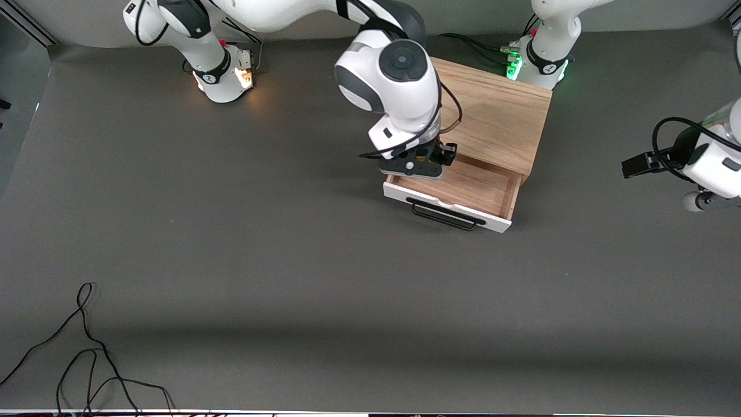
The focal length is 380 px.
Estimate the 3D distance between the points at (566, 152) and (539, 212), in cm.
22.3
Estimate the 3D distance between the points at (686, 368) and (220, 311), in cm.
118.7
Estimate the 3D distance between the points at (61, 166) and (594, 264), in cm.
164.2
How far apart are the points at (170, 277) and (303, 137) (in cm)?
56.6
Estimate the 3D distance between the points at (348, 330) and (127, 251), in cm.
68.5
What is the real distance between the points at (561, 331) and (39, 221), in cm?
153.7
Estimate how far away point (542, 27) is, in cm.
103.9
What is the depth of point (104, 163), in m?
1.208
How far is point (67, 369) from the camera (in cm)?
99.2
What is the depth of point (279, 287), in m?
1.045
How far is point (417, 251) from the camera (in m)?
1.067
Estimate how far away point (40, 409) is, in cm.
96.8
